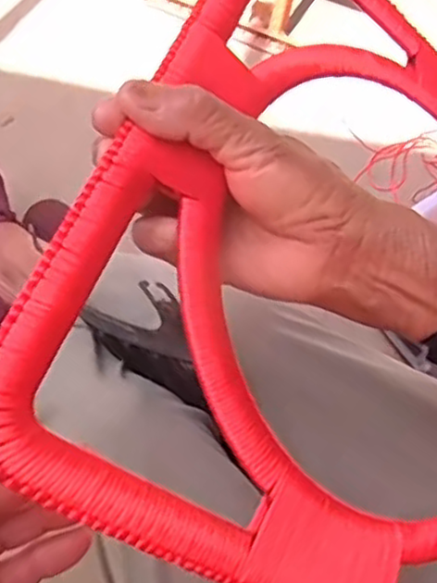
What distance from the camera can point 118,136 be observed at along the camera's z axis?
0.29m

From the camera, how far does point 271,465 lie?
298 mm

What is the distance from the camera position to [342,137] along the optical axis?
3.266ft

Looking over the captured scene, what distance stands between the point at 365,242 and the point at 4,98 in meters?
0.89

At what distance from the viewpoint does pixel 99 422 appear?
428 millimetres

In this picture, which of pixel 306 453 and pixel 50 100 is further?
pixel 50 100

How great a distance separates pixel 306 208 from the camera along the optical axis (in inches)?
11.57

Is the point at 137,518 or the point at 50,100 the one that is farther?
the point at 50,100

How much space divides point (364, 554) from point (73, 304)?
0.17 meters

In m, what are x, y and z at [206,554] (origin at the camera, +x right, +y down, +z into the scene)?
(-0.003, 0.101, 0.277)

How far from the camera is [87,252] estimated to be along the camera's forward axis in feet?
0.89

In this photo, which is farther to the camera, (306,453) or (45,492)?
(306,453)

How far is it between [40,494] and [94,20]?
101.5cm

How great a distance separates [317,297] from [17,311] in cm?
12.8

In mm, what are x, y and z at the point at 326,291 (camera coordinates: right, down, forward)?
(49, -1, 309)

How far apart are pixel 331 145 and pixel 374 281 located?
73.7cm

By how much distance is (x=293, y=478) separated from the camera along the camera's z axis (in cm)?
30.4

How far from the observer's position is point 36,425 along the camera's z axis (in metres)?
0.25

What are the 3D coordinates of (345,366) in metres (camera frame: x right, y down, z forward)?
(0.085, 0.049, 0.454)

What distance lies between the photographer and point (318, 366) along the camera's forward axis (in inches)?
17.82

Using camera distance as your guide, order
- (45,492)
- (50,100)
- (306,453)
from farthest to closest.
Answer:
(50,100), (306,453), (45,492)

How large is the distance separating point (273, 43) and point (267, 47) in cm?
1.3

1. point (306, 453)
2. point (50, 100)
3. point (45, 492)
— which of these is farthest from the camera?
point (50, 100)
